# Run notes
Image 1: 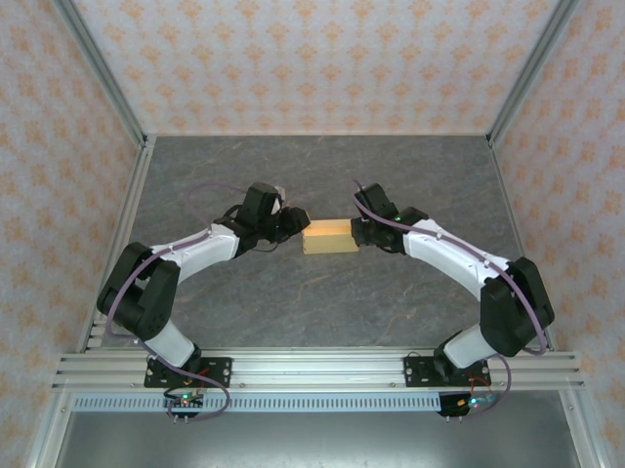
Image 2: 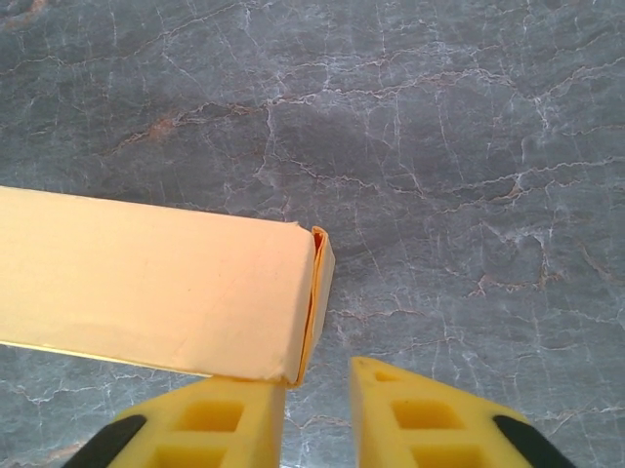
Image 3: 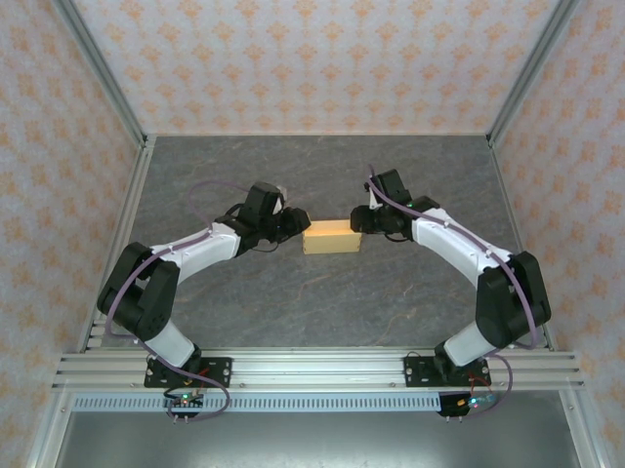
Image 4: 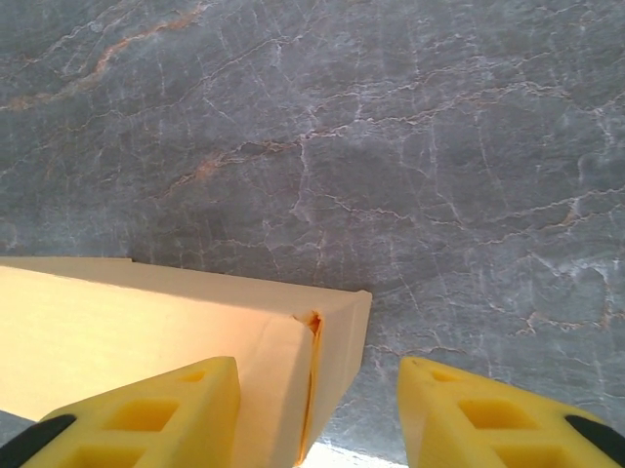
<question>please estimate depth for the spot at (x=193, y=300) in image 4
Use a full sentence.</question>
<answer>The z-distance from the camera to the spot at (x=193, y=300) in image 4 is 11 cm.</answer>
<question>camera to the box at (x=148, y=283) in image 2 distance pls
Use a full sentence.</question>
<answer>Judging by eye, the box at (x=148, y=283) in image 2 is 9 cm from the camera.</answer>
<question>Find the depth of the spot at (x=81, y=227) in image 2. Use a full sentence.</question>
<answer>The depth at the spot at (x=81, y=227) in image 2 is 10 cm.</answer>
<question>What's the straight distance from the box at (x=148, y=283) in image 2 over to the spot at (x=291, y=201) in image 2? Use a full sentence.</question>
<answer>Measured point to point, the box at (x=148, y=283) in image 2 and the spot at (x=291, y=201) in image 2 are 12 cm apart.</answer>
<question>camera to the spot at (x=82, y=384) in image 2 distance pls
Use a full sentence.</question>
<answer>Along the camera's viewing axis, the spot at (x=82, y=384) in image 2 is 20 cm out.</answer>
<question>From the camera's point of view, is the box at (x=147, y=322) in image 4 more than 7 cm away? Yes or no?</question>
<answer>Yes</answer>
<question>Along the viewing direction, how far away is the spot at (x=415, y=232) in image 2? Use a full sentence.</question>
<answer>The spot at (x=415, y=232) in image 2 has a depth from the camera of 20 cm.</answer>
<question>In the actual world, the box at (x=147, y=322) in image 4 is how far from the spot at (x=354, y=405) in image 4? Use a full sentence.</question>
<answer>The box at (x=147, y=322) in image 4 and the spot at (x=354, y=405) in image 4 sit about 13 cm from each other.</answer>
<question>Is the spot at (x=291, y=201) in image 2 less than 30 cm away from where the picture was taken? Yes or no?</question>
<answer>Yes</answer>
